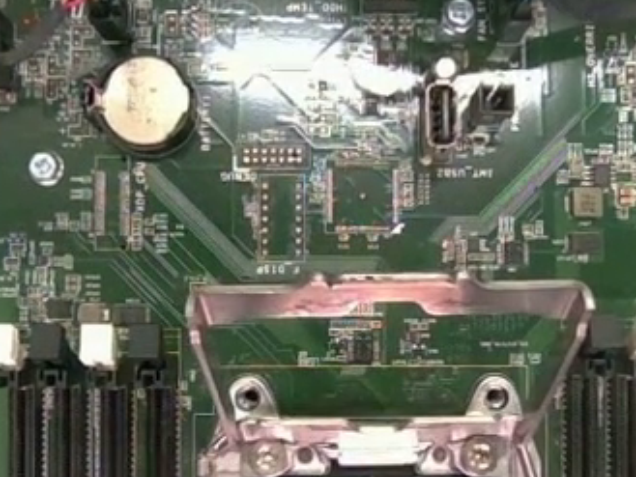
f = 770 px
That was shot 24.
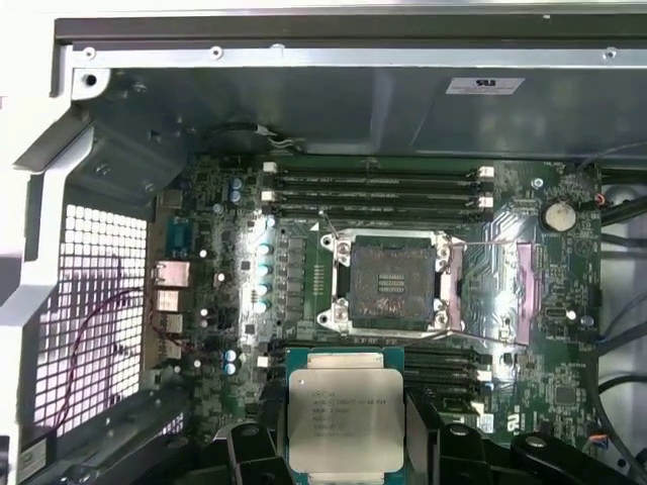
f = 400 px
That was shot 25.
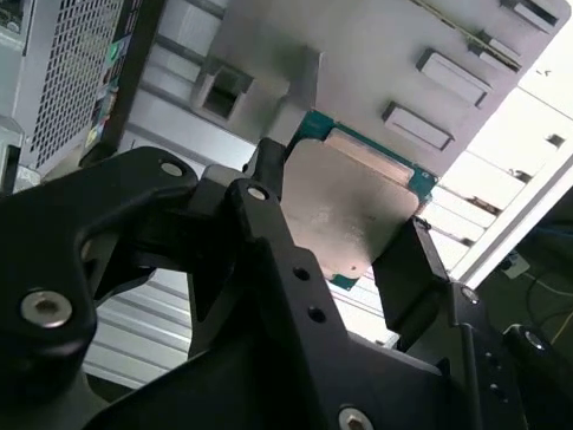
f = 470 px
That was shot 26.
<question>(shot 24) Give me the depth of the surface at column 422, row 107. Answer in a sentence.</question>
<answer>From the lens, the surface at column 422, row 107 is about 17.2 centimeters away.</answer>
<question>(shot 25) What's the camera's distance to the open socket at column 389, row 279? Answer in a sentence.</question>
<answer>The z-distance from the camera to the open socket at column 389, row 279 is 28.4 centimeters.</answer>
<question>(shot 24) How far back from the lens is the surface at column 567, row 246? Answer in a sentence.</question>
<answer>The estimated depth of the surface at column 567, row 246 from the camera is 17.6 centimeters.</answer>
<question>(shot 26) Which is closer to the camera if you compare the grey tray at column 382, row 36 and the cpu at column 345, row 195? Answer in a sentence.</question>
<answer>Of the cpu at column 345, row 195 and the grey tray at column 382, row 36, the one nearer the lens is the cpu.</answer>
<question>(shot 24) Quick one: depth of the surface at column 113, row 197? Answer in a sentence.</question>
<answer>The surface at column 113, row 197 is at a depth of 18.0 centimeters.</answer>
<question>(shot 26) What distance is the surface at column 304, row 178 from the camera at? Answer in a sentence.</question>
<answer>Measured from the camera, the surface at column 304, row 178 is 13.7 centimeters away.</answer>
